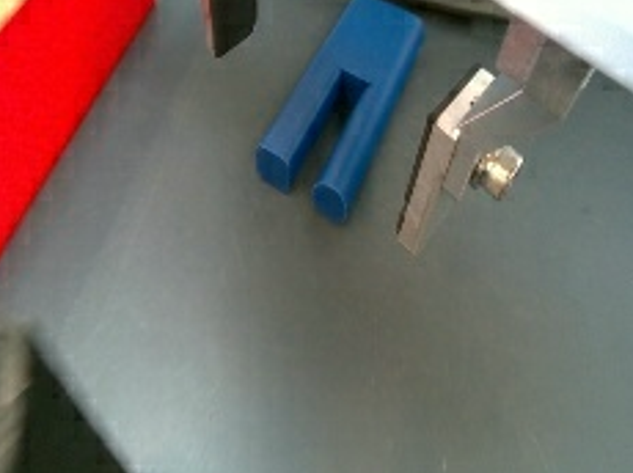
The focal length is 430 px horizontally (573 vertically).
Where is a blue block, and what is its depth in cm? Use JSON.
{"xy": [367, 59], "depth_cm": 19.6}
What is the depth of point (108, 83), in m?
0.202
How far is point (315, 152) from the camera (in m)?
0.188
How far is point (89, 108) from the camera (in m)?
0.194
